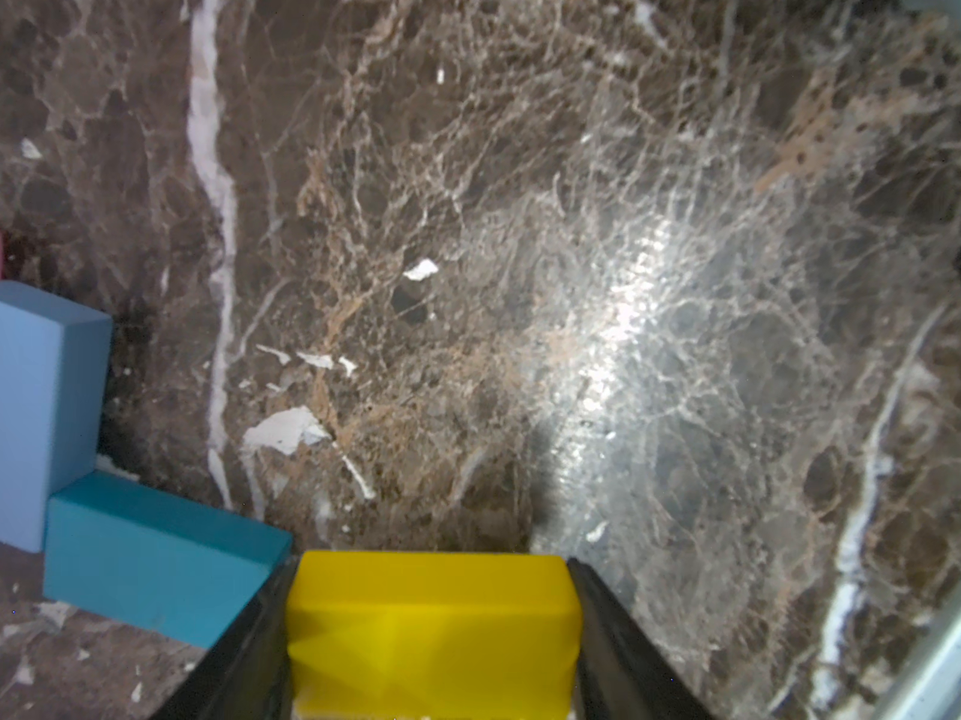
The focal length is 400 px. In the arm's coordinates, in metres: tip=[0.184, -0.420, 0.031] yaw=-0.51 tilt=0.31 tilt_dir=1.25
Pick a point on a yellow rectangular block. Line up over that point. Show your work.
Yellow rectangular block: pixel (433, 622)
Going straight down, the gripper lands at: (433, 586)
Error right in the image: about 0.001 m
Error up in the image: about 0.004 m
Image right, in the arm's axes = (cos(yaw), sin(yaw)) = (cos(-0.51), sin(-0.51)) = (0.873, -0.488)
Image up, in the arm's axes = (-sin(yaw), cos(yaw)) = (0.488, 0.873)
Move = error right * image right + error up * image up = 0.001 * (0.873, -0.488) + 0.004 * (0.488, 0.873) = (0.003, 0.003) m
New position = tip + move = (0.184, -0.420) + (0.003, 0.003) = (0.187, -0.417) m
Distance to move = sqrt(0.003^2 + 0.003^2) = 0.004 m
Lined up before moving (within 0.02 m)? 0.004 < 0.02, so yes
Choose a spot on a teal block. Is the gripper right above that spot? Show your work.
Teal block: pixel (155, 561)
Going straight down, the gripper lands at: (433, 586)
Error right in the image: about -0.072 m
Error up in the image: about 0.001 m
Image right, in the arm's axes = (cos(yaw), sin(yaw)) = (cos(-0.51), sin(-0.51)) = (0.873, -0.488)
Image up, in the arm's axes = (-sin(yaw), cos(yaw)) = (0.488, 0.873)
Move = error right * image right + error up * image up = -0.072 * (0.873, -0.488) + 0.001 * (0.488, 0.873) = (-0.062, 0.036) m
New position = tip + move = (0.184, -0.420) + (-0.062, 0.036) = (0.122, -0.384) m
Distance to move = sqrt((-0.062)^2 + 0.036^2) = 0.072 m
Lined up (within 0.02 m)? 0.072 >= 0.02, so no
